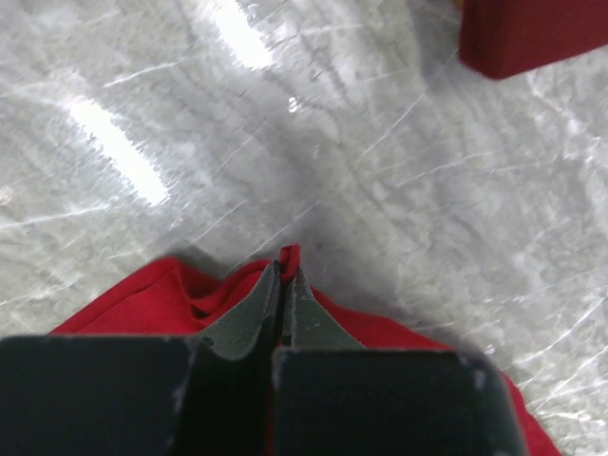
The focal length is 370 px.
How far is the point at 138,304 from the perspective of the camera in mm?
179

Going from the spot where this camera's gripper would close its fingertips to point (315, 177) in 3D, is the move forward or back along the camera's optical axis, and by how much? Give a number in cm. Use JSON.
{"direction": "forward", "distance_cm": 2.5}

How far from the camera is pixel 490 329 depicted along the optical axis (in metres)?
0.217

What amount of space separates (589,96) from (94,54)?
22.3 cm

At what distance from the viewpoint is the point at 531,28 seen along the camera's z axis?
11.1cm

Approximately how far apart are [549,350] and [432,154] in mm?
152

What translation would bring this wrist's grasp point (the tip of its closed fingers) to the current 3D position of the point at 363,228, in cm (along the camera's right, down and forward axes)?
(3.6, -1.9, 3.7)

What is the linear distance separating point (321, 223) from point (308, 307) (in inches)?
3.41

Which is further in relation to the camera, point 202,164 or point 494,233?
point 494,233

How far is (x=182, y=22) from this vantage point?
0.147 m

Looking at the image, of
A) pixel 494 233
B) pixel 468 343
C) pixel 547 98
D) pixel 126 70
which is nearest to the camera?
pixel 126 70

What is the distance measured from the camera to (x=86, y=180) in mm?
163

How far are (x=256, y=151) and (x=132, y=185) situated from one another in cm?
5.7

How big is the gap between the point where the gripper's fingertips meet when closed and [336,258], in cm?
4.7

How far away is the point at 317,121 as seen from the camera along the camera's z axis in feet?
0.544

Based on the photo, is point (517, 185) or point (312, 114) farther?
point (517, 185)

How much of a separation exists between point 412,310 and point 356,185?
7.9 cm

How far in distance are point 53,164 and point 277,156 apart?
9.7 centimetres

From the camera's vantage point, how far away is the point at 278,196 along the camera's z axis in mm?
175

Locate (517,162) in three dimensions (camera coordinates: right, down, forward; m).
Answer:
(0.107, -0.034, 0.184)

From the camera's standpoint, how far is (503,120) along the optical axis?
0.176 metres

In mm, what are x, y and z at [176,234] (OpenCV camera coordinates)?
(-60, 2, 176)

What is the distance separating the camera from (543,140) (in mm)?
182

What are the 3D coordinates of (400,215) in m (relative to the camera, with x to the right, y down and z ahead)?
(0.049, -0.008, 0.186)

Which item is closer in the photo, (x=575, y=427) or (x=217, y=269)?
(x=217, y=269)

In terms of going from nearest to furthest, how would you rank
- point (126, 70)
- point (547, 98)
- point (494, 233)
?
point (126, 70) < point (547, 98) < point (494, 233)

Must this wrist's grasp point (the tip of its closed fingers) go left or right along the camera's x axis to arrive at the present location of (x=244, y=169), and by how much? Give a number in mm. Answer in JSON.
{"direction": "left", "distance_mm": 20}
